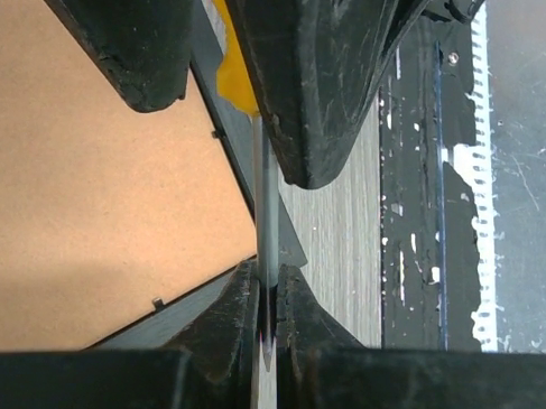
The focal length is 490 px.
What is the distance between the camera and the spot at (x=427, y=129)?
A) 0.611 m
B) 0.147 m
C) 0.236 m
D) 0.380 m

D

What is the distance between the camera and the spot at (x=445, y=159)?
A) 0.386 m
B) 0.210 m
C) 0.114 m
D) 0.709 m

A

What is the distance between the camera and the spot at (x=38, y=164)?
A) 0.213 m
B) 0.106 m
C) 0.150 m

A

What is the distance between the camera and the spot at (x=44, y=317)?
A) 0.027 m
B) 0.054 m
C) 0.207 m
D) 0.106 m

C

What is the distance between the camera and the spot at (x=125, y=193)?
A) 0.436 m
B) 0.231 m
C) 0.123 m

B

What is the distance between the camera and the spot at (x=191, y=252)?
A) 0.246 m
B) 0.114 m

A

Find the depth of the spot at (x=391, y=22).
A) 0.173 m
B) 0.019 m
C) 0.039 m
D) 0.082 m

D

